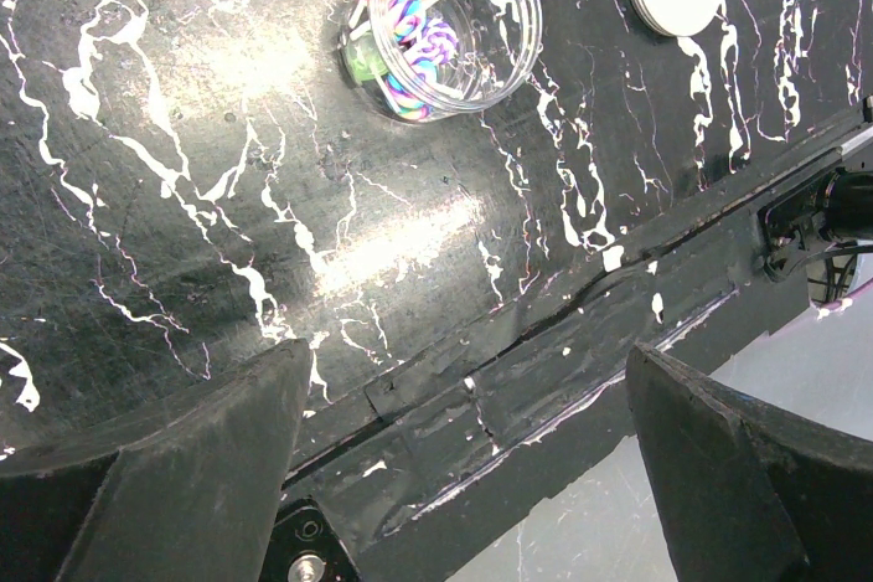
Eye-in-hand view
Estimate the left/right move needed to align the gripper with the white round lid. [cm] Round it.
Around 15 centimeters to the right.

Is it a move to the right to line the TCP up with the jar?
No.

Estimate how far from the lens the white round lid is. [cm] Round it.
Maybe 37 centimeters.

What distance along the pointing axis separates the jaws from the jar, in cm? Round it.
20 centimeters or so.

